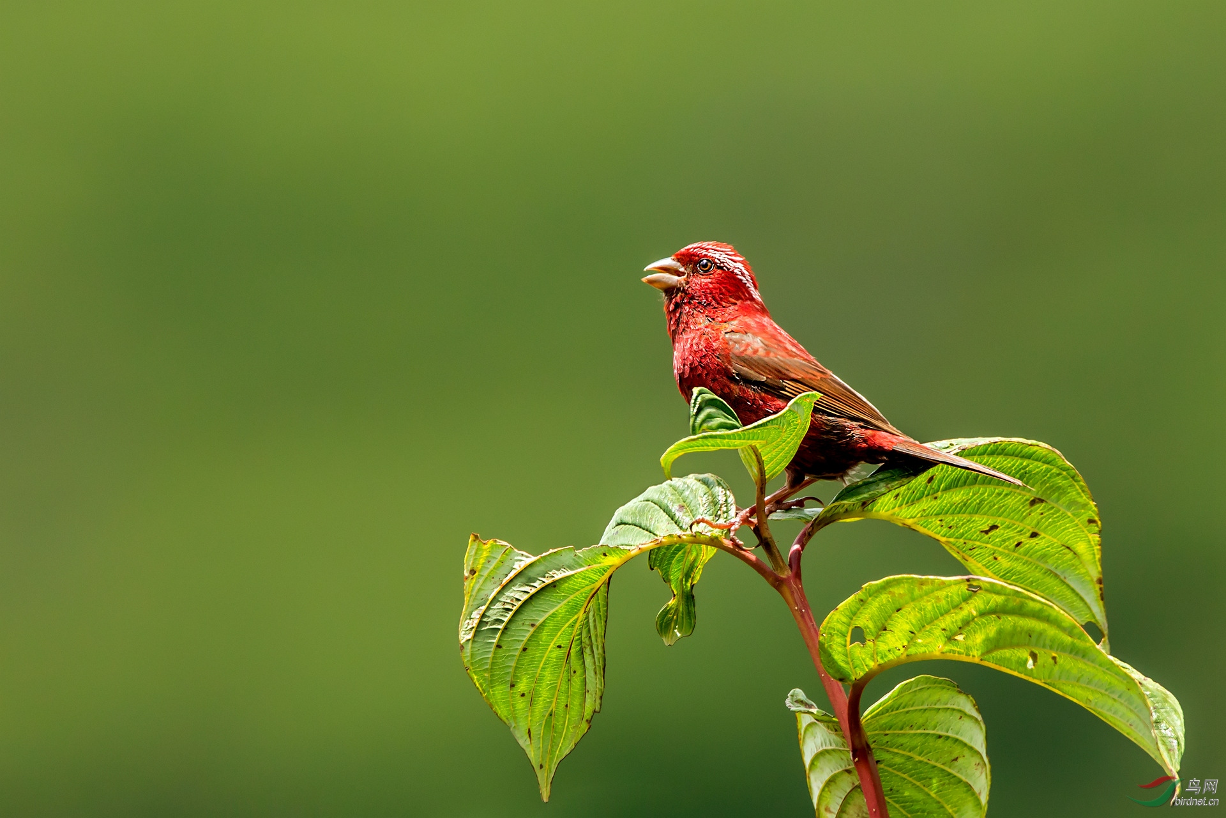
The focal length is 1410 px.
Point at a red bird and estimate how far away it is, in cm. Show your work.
Location: (772, 367)
Opposite edges: (647, 268), (1023, 484)
Size in the image = √((1023 − 647)² + (484 − 268)²) = 434 px
Real size ≈ 15.4 cm
Distance from the camera = focal length × real size ÷ size in the image = 1410 × 15.4 ÷ 434 = 50.0 cm
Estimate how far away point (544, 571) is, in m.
0.398
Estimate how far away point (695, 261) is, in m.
0.550
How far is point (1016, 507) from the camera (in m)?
0.421
